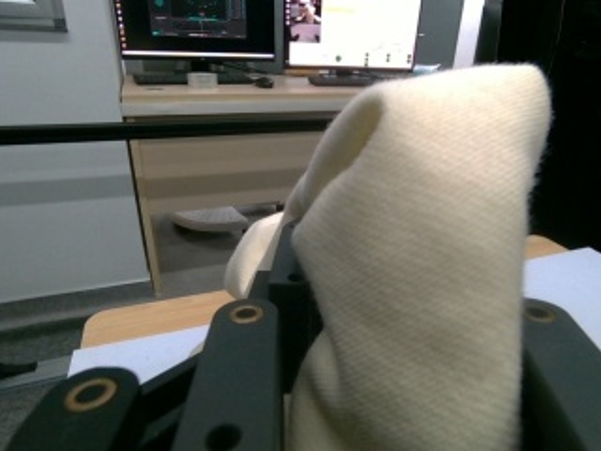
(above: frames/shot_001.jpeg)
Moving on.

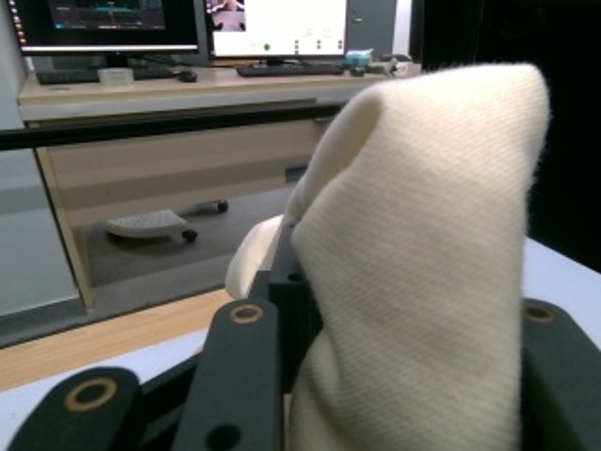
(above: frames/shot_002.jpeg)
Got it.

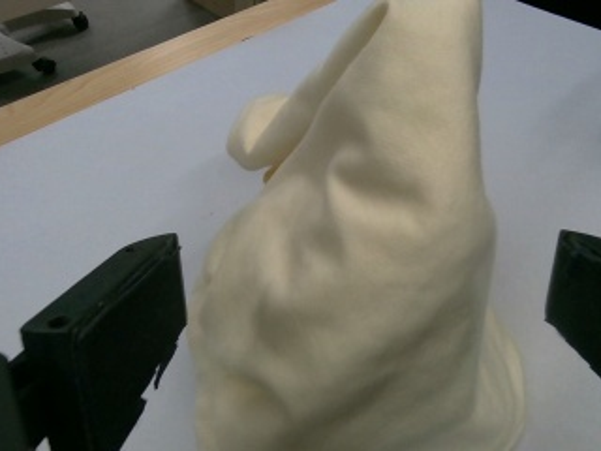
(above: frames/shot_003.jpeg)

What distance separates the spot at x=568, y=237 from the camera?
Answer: 8.3 centimeters.
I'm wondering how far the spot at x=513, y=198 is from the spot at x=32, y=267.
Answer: 31.3 centimeters.
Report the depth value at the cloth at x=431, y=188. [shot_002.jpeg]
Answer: 5.8 centimeters.
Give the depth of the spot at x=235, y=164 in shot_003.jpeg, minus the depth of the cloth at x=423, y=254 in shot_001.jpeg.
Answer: 24.6 centimeters.
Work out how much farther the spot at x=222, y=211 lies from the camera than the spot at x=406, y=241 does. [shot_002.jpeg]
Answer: 219.1 centimeters.
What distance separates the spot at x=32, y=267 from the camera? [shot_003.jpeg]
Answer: 26.0 centimeters.
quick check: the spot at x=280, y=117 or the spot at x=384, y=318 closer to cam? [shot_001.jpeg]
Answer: The spot at x=384, y=318.
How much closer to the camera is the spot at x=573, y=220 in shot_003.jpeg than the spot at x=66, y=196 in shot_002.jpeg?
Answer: 110.2 centimeters.
